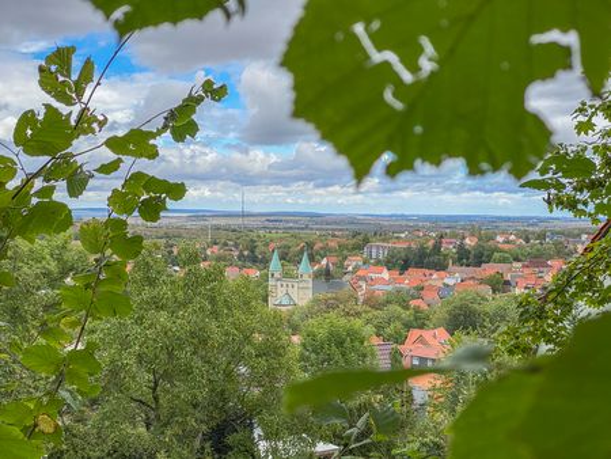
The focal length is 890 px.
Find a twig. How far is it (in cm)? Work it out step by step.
Pixel: (101, 78)
Edge pixels: (73, 128), (132, 31)
Size in pixels = sqrt((132 - 73)**2 + (128 - 31)**2) = 114 px
Physical size ~ 15.0 cm
Distance = focal length * physical size / size in pixels = 890 * 15.0 / 114 = 117.1 cm
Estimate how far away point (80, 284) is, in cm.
122.3
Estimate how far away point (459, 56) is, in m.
1.148
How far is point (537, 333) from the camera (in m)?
1.392
